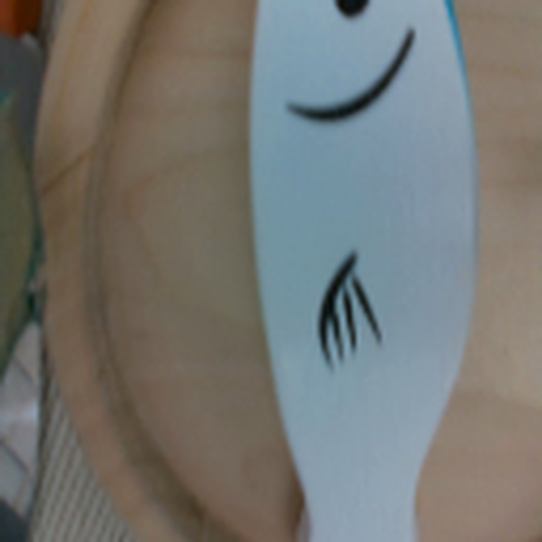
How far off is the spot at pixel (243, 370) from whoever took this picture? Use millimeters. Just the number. 92
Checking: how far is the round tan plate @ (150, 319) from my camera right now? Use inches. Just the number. 3.5
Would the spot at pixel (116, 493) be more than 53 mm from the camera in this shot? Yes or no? yes
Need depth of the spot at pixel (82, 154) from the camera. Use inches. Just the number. 3.0
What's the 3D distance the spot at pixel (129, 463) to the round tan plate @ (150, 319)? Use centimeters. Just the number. 2.1
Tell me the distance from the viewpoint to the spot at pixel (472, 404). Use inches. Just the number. 3.8
